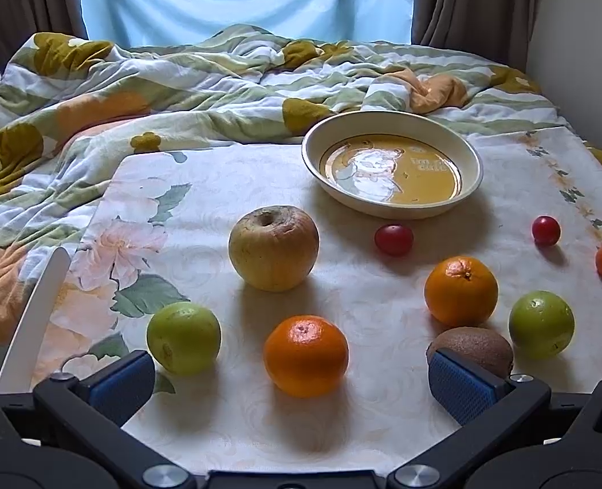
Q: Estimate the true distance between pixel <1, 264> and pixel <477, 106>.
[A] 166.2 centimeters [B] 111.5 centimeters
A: [B] 111.5 centimeters
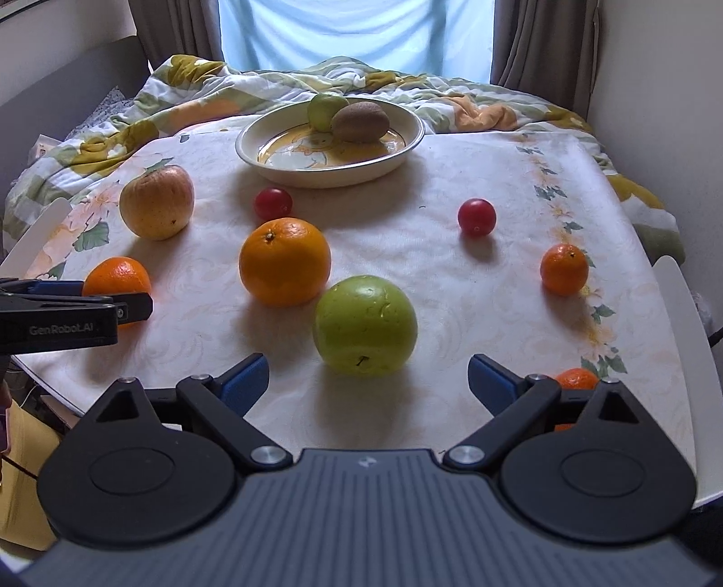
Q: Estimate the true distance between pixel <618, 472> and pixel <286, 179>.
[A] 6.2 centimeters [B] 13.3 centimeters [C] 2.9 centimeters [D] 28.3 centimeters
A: [D] 28.3 centimeters
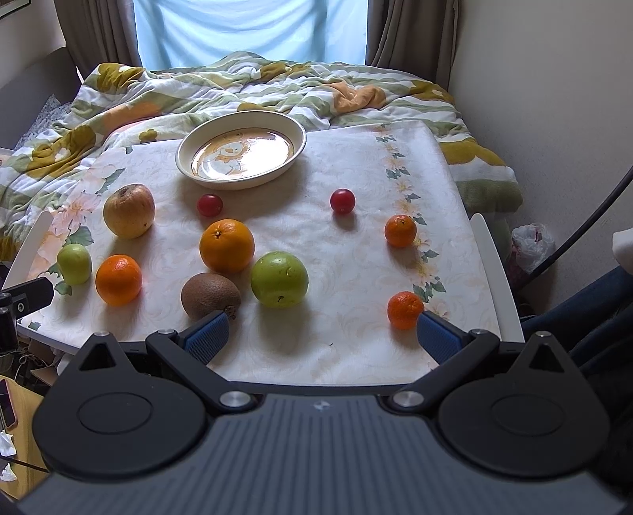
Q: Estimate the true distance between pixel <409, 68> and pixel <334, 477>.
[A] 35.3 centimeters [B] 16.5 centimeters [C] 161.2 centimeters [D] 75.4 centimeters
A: [C] 161.2 centimeters
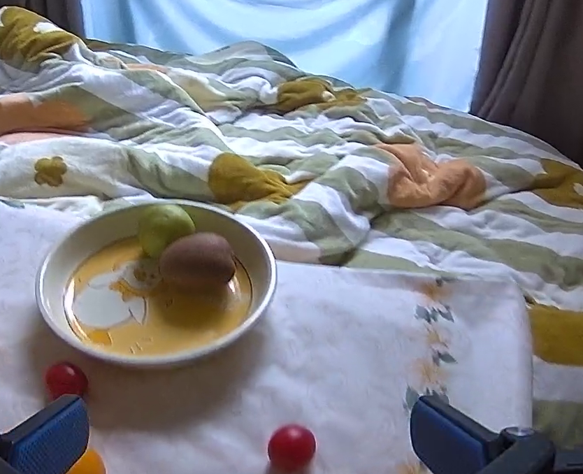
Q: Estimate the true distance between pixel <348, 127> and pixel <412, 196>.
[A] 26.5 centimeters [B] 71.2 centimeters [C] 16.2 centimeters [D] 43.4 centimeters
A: [A] 26.5 centimeters
